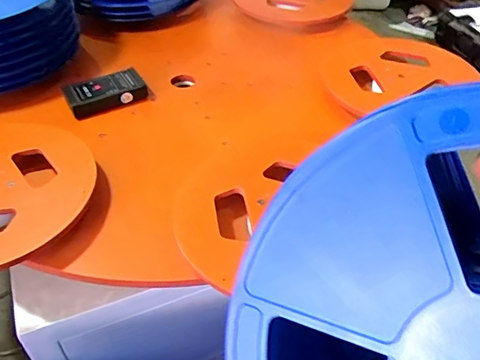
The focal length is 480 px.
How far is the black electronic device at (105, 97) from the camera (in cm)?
82.8
